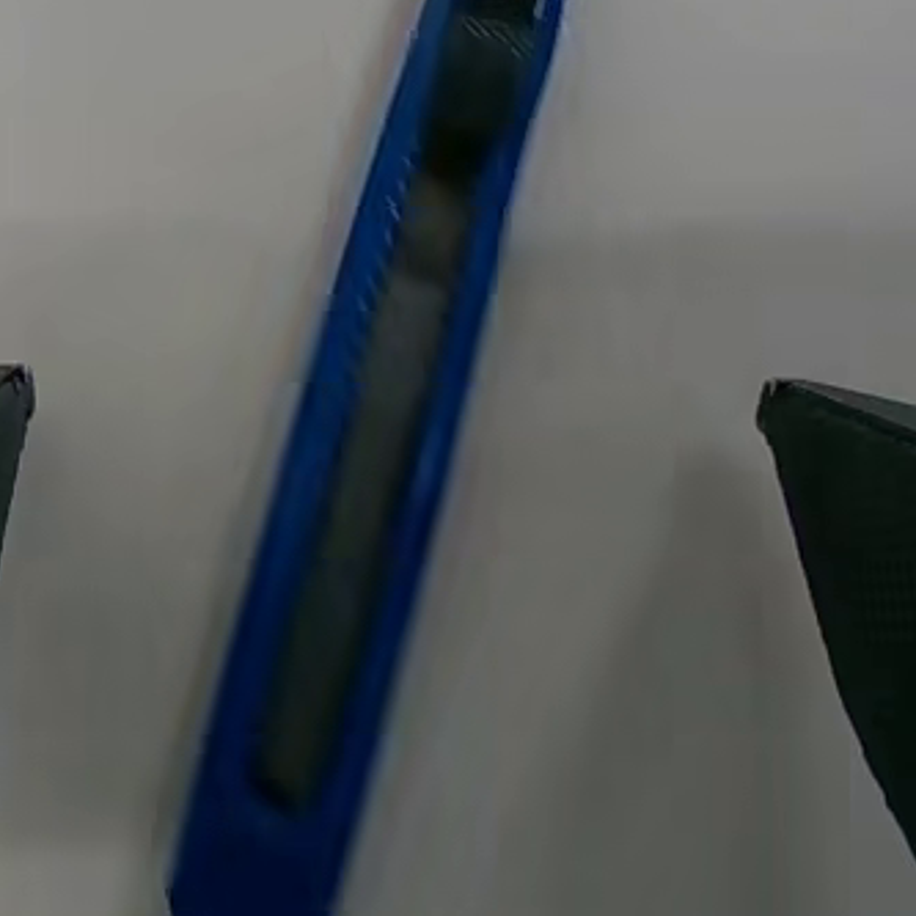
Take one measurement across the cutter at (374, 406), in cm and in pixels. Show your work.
Real span: about 1.5 cm
Opposite edges: (301, 387), (458, 428)
Apparent span = sqrt((458 - 301)^2 + (428 - 387)^2) = 162 px
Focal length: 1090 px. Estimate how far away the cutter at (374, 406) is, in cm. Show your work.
Distance from the camera = focal length * real span / apparent span = 1090 * 1.5 / 162 = 10.1 cm
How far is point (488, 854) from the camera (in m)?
0.094
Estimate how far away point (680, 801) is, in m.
0.094
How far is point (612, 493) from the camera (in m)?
0.105
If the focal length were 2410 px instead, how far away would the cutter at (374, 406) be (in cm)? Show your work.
Distance from the camera = focal length * real span / apparent span = 2410 * 1.5 / 162 = 22.3 cm
